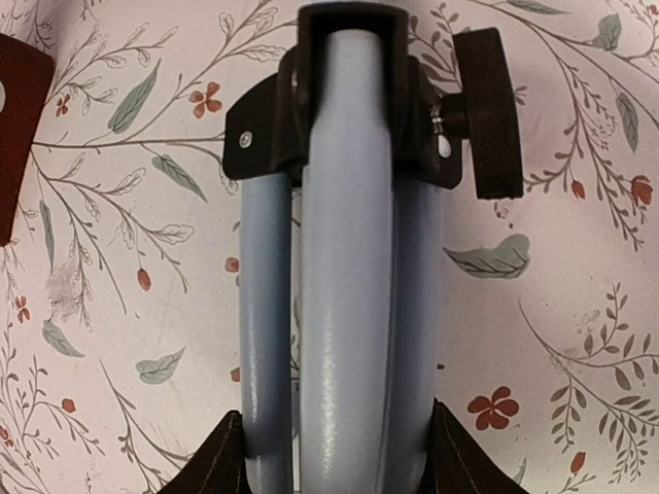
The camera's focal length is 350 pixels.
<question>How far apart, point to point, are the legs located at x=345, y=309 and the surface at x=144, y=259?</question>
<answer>9.7 cm or so.</answer>
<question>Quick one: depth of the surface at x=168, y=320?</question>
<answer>11.4 cm from the camera.</answer>
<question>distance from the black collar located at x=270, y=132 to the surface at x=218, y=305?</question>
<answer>Roughly 6.2 cm.</answer>
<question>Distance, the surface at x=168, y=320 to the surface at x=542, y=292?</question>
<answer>Straight line: 12.6 cm.</answer>
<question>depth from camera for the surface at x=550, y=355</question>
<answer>Its depth is about 9.5 cm.</answer>
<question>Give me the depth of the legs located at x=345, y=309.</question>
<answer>It's roughly 4.9 cm from the lens.</answer>
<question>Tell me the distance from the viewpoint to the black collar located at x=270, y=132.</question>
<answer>7.6 cm.</answer>
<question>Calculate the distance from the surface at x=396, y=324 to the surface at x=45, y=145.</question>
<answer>About 17.6 cm.</answer>
